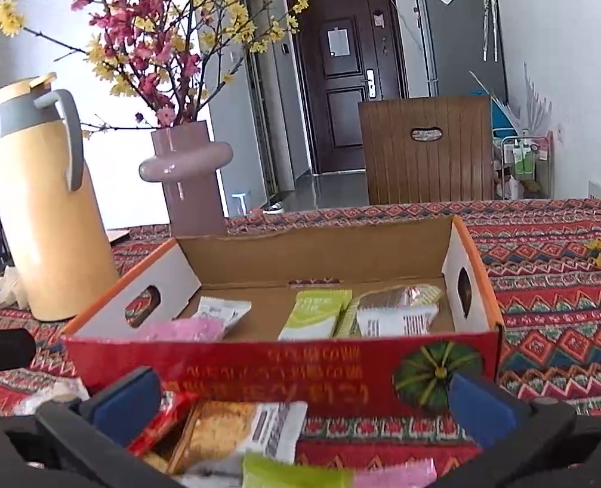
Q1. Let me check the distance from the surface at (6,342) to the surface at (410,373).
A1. about 22.5 cm

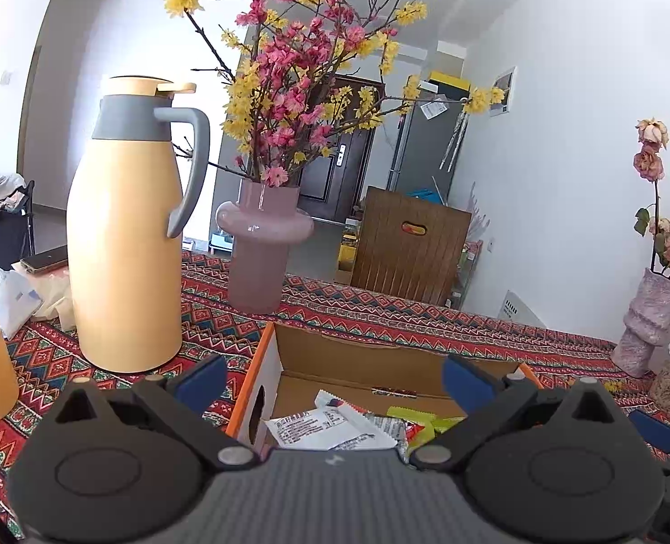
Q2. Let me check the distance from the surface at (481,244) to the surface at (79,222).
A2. about 210.3 cm

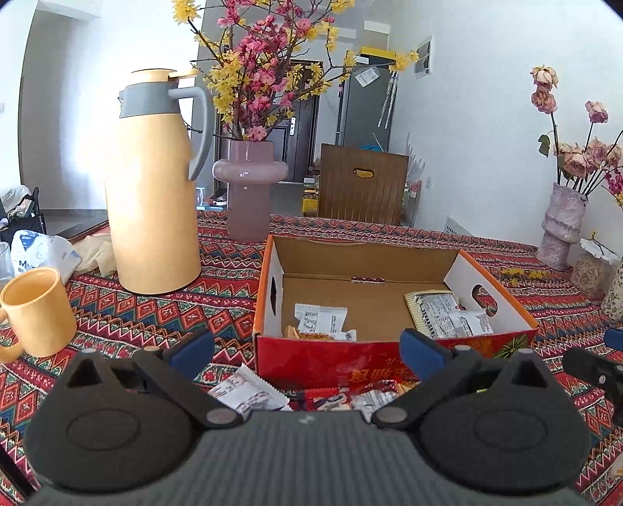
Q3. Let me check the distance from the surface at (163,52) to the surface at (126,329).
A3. about 298.0 cm

